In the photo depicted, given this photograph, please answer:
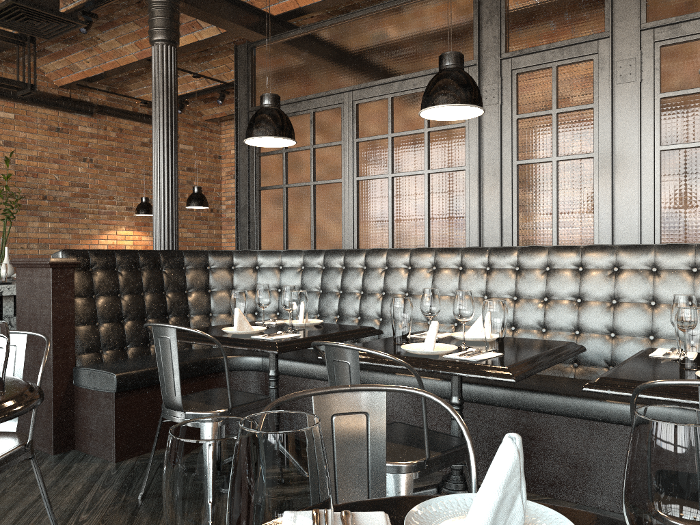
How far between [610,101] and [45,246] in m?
7.22

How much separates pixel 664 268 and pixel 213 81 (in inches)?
262

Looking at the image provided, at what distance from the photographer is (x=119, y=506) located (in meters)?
2.80

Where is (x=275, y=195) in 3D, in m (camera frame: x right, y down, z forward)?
(-0.65, -0.58, 5.30)

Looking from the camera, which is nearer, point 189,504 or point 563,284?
point 189,504

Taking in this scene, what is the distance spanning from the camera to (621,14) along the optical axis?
3.61m

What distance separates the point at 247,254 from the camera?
180 inches

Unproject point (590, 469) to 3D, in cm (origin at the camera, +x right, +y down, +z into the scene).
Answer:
(110, 95, 277)

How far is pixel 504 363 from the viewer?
220cm

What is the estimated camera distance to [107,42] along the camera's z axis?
7000mm

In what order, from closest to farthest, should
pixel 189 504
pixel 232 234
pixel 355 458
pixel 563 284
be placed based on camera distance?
pixel 189 504 → pixel 355 458 → pixel 563 284 → pixel 232 234

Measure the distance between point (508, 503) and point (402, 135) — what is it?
3903 millimetres

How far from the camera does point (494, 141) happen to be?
4087 millimetres

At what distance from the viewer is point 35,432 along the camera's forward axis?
12.0ft

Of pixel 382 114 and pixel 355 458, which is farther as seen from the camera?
pixel 382 114

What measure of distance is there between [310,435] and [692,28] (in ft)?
12.3

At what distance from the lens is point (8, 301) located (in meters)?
6.05

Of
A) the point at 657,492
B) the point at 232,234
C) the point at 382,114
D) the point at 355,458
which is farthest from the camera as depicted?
the point at 232,234

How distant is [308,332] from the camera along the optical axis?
10.3 feet

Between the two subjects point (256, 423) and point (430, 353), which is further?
point (430, 353)

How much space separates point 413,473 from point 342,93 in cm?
347

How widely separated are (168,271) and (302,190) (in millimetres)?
1373

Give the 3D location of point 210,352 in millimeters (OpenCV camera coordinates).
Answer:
(-938, 606, 4088)
